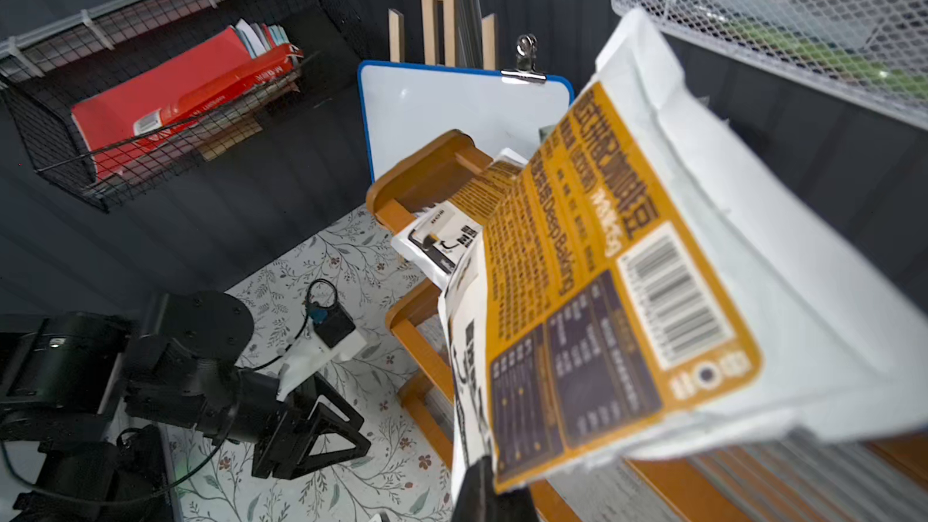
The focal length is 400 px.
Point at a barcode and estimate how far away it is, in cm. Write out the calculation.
Position in the image: (687, 327)
Edges: (642, 240), (699, 353)
Size in pixels = √((699 − 642)² + (353 − 240)²) = 127 px
True size ≈ 2.3 cm
Depth = focal length × true size ÷ size in pixels = 400 × 2.3 ÷ 127 = 7.2 cm
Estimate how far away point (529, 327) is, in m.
0.10
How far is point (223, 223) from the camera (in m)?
0.66
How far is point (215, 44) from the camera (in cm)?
50.4
